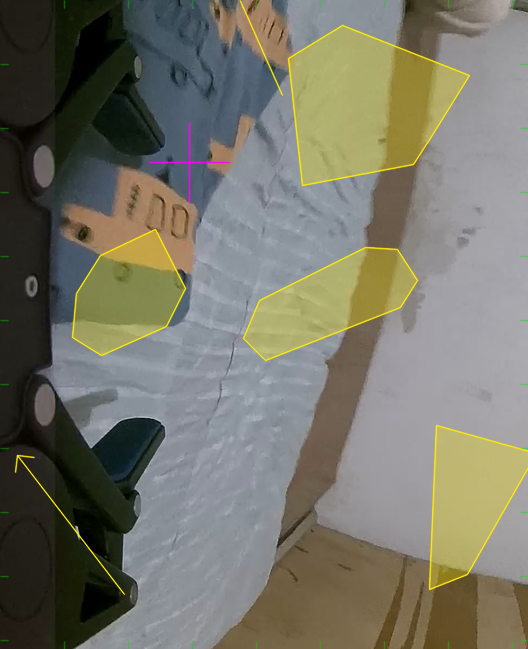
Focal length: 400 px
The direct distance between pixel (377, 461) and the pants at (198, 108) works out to 53 inches.
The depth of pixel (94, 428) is 8 inches.
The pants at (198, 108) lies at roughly 8 inches from the camera.
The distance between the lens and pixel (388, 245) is 44 inches.
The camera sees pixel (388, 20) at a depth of 19 inches.
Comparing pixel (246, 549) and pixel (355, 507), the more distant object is pixel (355, 507).
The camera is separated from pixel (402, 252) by 53 inches.
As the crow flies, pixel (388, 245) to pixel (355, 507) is 35 inches.
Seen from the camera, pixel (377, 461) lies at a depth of 52 inches.
